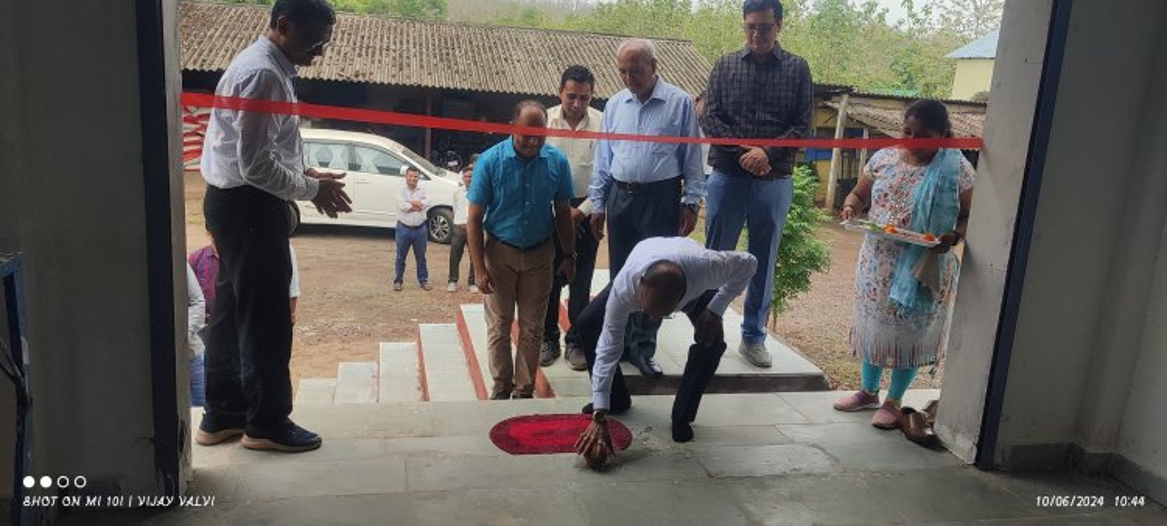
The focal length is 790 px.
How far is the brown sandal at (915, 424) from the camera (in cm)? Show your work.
Opposite edges: (918, 410), (918, 444)
Actual size ~ 15.8 cm
Size in pixels = 444 - 410 = 34 px
Depth = focal length * actual size / size in pixels = 790 * 15.8 / 34 = 367.1 cm
